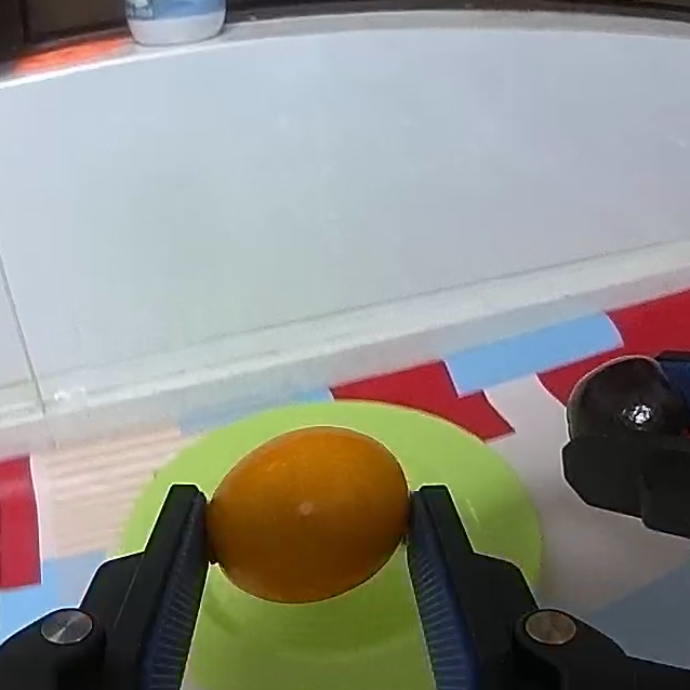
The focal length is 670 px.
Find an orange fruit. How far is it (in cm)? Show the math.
Pixel: (312, 509)
Edges: (212, 553), (403, 476)
Span in the image = sqrt((403 - 212)^2 + (553 - 476)^2) = 206 px
Real span: about 3.7 cm
Distance from the camera = focal length * real span / span in the image = 670 * 3.7 / 206 = 12.0 cm
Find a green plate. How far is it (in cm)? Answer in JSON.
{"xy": [347, 657], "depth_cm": 28.0}
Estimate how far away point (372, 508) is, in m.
0.11
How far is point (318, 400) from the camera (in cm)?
44.1
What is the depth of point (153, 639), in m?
0.08
